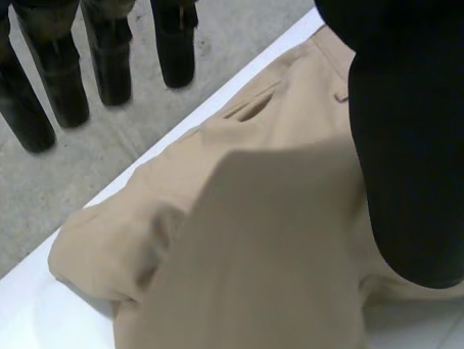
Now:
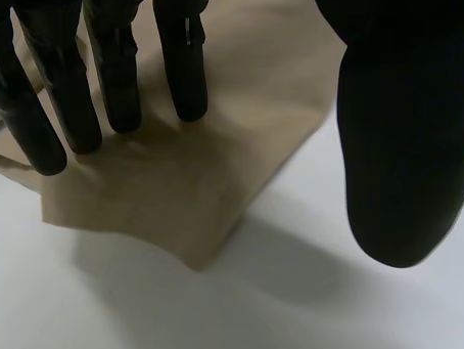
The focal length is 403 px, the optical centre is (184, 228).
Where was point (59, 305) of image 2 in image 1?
out of view
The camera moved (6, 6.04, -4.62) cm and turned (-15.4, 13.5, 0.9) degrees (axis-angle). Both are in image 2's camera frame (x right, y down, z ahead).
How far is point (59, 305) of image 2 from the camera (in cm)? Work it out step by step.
In image 1: out of view, so can't triangulate
Depth by eye ≈ 20.3 cm
